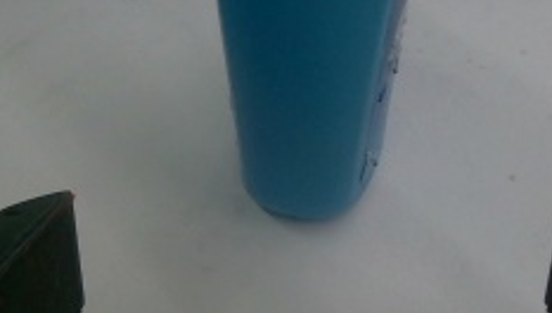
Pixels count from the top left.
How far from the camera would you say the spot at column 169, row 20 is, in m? 0.326 m.
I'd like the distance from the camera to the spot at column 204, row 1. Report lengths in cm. 33.3 cm.
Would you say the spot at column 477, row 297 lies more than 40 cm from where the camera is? No.
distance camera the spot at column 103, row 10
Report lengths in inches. 13.2 in.
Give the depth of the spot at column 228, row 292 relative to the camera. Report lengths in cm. 22.7 cm.
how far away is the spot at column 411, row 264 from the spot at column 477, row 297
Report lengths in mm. 31 mm.
